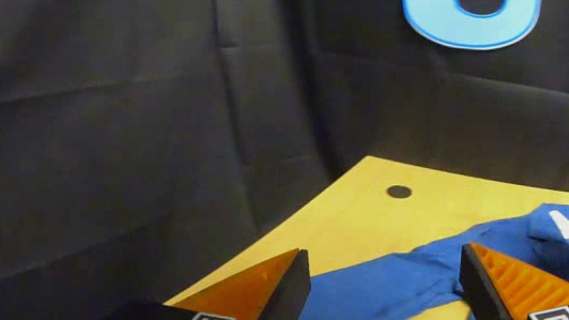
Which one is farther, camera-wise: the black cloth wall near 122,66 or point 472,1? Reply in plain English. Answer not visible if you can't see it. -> Out of the black cloth wall near 122,66 and point 472,1, the one further from the camera is the black cloth wall near 122,66.
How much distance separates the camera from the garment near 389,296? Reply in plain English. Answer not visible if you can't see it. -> The depth of the garment near 389,296 is 197 millimetres.
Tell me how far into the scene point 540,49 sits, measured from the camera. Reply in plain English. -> The distance between the camera and point 540,49 comes out to 201 millimetres.
